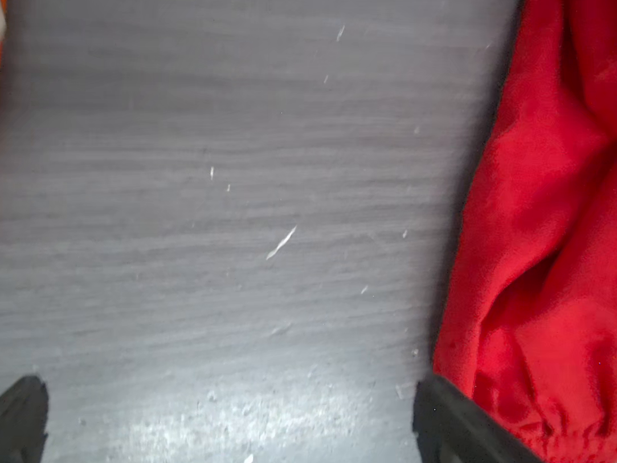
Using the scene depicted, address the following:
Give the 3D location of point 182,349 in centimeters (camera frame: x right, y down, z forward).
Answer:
(-7.0, 6.0, 20.8)

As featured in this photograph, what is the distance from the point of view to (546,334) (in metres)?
0.261

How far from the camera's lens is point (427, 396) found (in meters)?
0.103

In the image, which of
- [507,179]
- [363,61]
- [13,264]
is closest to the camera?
[13,264]

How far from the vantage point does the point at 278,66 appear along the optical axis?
21.7cm

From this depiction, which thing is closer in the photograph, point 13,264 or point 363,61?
point 13,264

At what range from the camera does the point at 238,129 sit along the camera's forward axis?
0.210 meters

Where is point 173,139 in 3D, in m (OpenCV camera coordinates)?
(-0.073, -0.046, 0.194)

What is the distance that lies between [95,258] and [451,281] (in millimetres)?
218

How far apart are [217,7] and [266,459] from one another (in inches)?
9.58

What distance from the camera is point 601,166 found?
286mm

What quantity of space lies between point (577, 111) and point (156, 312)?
0.953 feet

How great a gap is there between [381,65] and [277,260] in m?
0.132

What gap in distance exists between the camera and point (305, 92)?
22.6 cm

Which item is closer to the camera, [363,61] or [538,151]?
[363,61]

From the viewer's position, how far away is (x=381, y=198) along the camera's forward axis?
10.07 inches

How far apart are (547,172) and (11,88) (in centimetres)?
31.4

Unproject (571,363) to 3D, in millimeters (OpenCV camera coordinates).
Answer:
(144, 68, 268)

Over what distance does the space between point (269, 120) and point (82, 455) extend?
7.65 inches

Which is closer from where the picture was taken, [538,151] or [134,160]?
[134,160]

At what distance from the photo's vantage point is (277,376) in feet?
0.769

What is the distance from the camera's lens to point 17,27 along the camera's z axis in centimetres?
15.3

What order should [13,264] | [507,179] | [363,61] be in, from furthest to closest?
[507,179] → [363,61] → [13,264]
